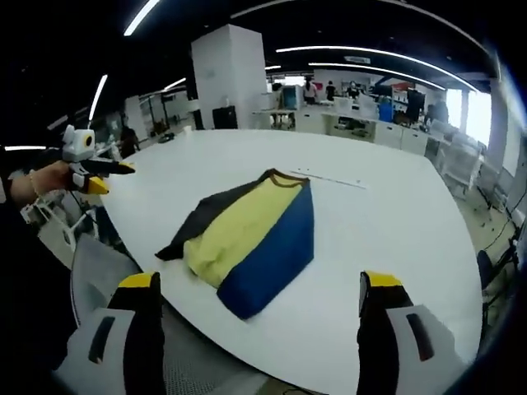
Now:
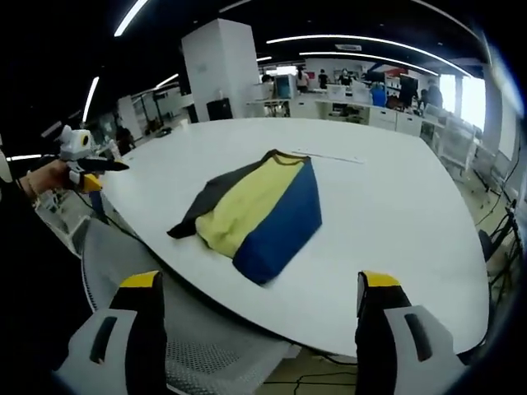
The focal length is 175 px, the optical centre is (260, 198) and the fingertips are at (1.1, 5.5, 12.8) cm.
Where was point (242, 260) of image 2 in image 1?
[226, 292]
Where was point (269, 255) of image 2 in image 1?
[255, 288]
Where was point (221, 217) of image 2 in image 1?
[209, 244]
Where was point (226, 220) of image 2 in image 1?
[214, 247]
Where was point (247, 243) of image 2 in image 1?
[233, 275]
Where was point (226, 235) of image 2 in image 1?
[212, 264]
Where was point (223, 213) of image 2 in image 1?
[212, 240]
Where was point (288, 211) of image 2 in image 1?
[279, 241]
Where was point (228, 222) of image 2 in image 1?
[216, 250]
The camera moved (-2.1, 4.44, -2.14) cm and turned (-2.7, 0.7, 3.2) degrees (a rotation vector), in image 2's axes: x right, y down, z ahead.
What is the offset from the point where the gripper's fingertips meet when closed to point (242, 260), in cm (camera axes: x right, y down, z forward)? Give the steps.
Same point in image 1: (226, 292)
Lens distortion: too large to triangulate
Depth: about 29.4 cm
Right of the camera: about -3.2 cm
Down from the camera: about 11.0 cm
From the fingertips = (right, down, depth) - fingertips = (-3.2, 11.0, 29.4) - (1.1, 5.5, 12.8) = (-4.3, 5.5, 16.6) cm
Between the fingers? no
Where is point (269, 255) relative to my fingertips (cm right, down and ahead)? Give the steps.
Same point in image 1: (255, 288)
Lens distortion: too large to triangulate
Depth: about 29.2 cm
Right of the camera: about 1.6 cm
Down from the camera: about 10.0 cm
From the fingertips = (right, down, depth) - fingertips = (1.6, 10.0, 29.2) - (1.1, 5.5, 12.8) = (0.5, 4.5, 16.4) cm
Between the fingers? no
